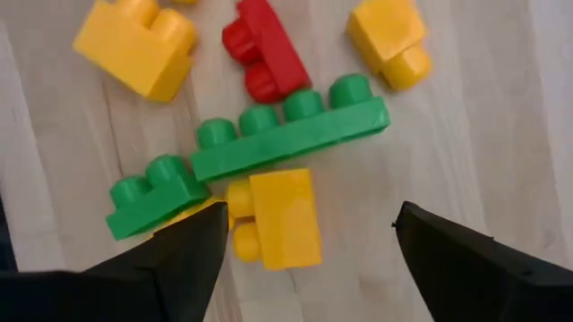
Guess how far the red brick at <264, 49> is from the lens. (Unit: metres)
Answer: ~0.177 m
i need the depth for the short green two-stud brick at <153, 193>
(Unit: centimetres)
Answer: ~18.9 cm
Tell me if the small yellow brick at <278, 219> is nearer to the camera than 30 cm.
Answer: yes
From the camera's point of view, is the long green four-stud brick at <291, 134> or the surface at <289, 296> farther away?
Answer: the surface at <289, 296>
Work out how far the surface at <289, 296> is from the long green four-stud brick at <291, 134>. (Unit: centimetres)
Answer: ~12.4 cm
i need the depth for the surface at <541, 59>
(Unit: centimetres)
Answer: ~19.1 cm
